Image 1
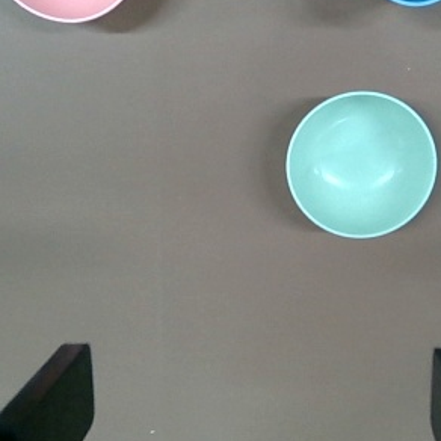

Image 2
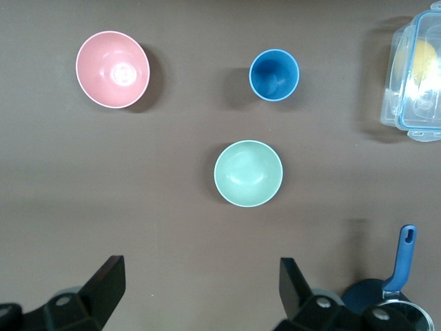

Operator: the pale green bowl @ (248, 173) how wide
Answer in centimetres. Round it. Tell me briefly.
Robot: It's about 14 centimeters across.
